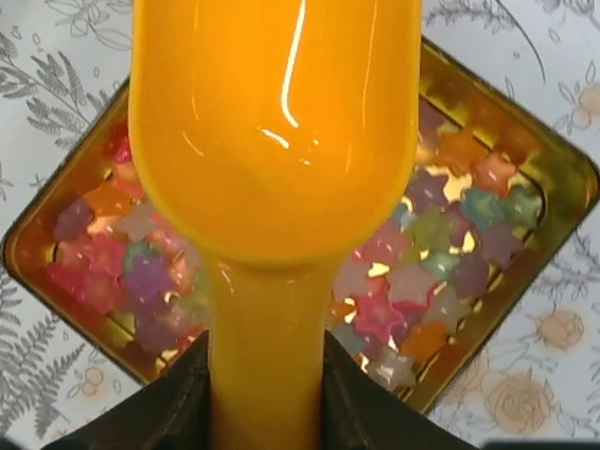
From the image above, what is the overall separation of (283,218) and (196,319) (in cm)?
15.7

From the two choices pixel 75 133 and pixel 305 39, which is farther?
pixel 75 133

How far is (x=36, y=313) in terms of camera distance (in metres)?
0.261

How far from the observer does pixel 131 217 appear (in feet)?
0.829

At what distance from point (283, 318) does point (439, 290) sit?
0.160m

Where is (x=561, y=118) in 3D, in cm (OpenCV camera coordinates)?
(12.2, -4.9, 27.3)

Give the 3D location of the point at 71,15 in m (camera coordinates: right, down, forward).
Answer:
(-0.111, -0.102, 0.277)

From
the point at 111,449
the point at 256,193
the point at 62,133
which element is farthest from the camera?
the point at 62,133

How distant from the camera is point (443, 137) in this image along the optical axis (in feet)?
0.856

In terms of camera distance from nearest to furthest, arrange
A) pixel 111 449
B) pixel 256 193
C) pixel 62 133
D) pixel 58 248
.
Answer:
pixel 111 449
pixel 256 193
pixel 58 248
pixel 62 133

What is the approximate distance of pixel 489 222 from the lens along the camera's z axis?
0.840ft

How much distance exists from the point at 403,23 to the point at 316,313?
0.060m

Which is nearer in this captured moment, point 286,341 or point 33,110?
point 286,341

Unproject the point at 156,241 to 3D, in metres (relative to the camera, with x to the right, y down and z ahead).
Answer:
(-0.065, 0.008, 0.252)

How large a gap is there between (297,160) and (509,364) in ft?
0.648

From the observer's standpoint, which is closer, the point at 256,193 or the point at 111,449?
the point at 111,449

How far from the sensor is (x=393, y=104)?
0.115 meters

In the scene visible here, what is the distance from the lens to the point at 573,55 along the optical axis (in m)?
0.277

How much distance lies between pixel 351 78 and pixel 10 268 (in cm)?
16.0

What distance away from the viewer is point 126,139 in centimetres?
24.9

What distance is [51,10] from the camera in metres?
0.277

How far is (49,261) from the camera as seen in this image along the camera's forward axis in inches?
9.53

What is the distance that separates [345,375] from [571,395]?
0.652 feet
